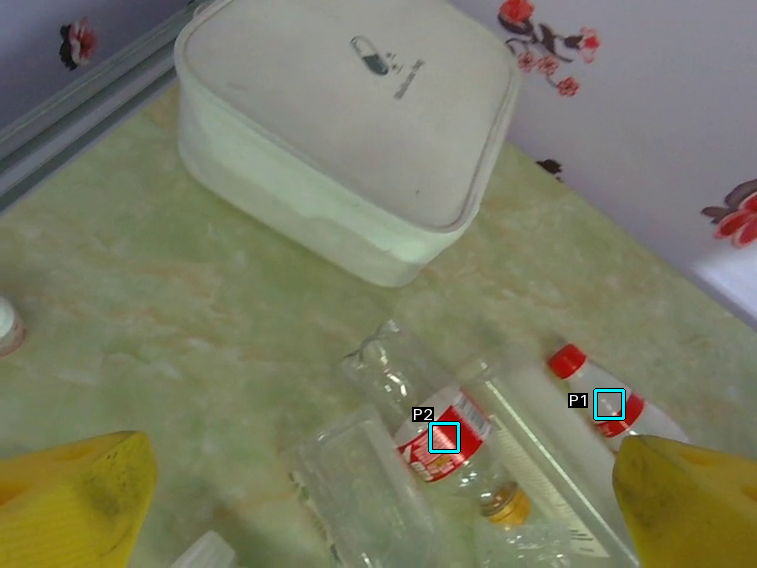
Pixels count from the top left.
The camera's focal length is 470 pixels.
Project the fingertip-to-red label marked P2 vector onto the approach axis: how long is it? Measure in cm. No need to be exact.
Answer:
14
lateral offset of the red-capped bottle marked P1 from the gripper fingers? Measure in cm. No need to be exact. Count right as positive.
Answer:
19
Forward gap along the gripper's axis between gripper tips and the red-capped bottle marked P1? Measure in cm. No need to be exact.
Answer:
22
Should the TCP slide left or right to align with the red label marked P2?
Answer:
right
